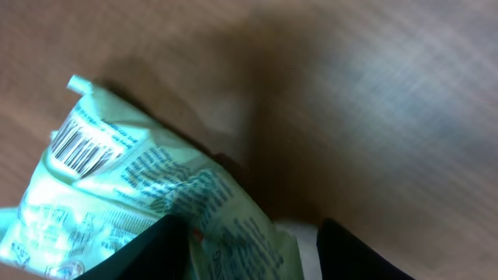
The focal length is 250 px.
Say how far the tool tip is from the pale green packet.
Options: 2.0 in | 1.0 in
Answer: 2.0 in
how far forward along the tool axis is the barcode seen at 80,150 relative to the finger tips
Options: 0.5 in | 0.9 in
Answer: 0.5 in
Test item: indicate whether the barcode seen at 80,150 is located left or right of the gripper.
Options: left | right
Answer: left
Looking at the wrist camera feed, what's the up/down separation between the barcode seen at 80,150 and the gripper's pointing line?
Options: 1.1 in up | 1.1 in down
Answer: 1.1 in up
